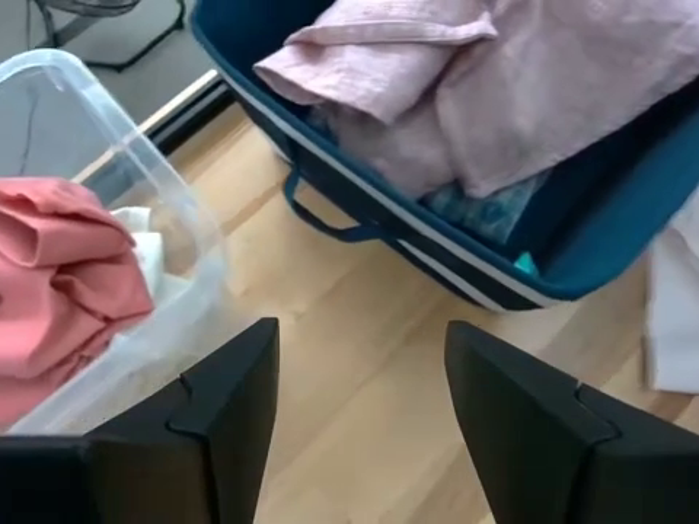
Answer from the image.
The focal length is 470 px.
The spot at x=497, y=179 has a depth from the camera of 12 in.
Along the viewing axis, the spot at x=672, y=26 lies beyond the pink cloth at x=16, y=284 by 2 in.
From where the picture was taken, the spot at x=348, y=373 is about 13 in away.
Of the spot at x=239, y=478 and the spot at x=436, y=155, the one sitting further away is the spot at x=436, y=155.
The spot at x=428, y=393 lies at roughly 13 in from the camera.
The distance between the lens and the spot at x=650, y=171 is 11 in.
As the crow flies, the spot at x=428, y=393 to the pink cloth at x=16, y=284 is 10 in.
